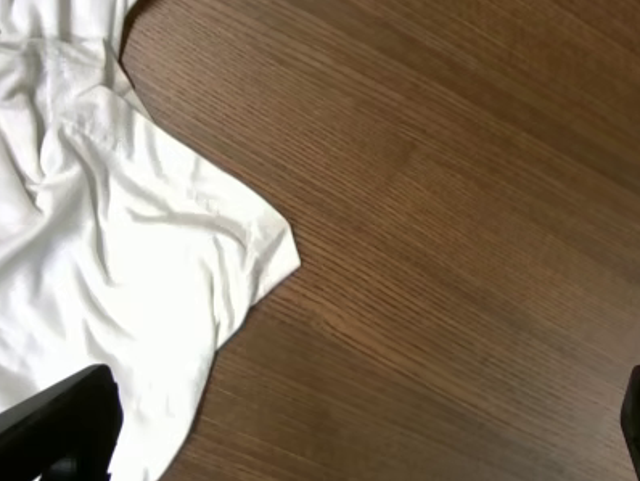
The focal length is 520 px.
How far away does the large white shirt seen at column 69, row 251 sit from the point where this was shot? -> about 218 millimeters
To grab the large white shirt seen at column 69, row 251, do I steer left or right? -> left
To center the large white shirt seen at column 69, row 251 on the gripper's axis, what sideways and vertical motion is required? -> left by 128 millimeters, then down by 41 millimeters
